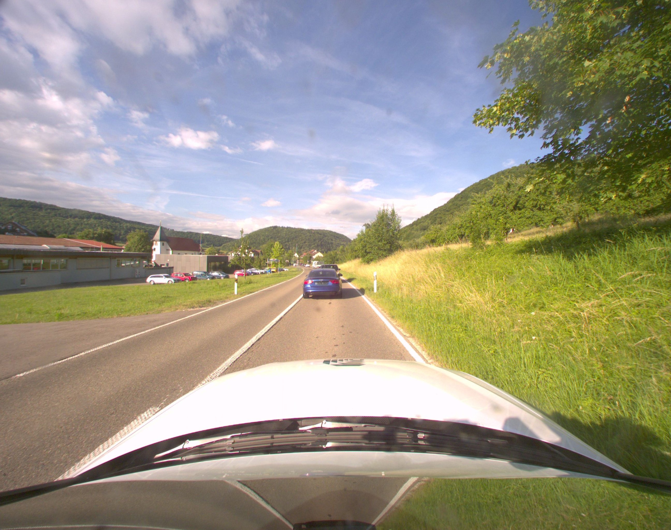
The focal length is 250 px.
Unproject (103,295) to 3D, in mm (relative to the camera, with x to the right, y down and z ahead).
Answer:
(-18958, 2562, 20115)

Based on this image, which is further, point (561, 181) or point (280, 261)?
point (280, 261)

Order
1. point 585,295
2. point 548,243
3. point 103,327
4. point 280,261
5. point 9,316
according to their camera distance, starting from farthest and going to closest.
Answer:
point 280,261 > point 9,316 > point 548,243 > point 103,327 > point 585,295

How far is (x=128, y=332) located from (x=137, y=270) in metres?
55.2

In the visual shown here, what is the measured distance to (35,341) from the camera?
5700 mm

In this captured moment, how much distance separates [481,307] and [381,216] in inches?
1111

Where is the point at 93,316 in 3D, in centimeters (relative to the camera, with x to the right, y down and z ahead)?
(-1024, 216, 1041)

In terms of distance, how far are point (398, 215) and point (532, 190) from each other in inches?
1160

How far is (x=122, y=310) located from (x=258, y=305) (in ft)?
20.9

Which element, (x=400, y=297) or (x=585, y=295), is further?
(x=400, y=297)

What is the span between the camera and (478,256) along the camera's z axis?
12.6 m

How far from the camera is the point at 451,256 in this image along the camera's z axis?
15.8 metres

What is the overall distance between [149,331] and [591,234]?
42.0 ft

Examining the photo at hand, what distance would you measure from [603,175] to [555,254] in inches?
138

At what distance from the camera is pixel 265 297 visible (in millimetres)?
11988

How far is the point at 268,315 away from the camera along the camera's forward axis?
7.84m

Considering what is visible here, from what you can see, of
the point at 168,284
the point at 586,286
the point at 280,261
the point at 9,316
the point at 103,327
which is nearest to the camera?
the point at 586,286

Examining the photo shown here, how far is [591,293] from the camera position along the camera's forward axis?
16.5 ft

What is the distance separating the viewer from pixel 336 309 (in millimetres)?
8506

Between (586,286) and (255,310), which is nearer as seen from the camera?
(586,286)

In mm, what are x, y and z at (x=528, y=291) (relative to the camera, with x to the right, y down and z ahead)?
(4896, 727, 6528)

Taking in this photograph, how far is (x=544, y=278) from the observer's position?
6399 mm

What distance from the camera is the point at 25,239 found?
4949cm
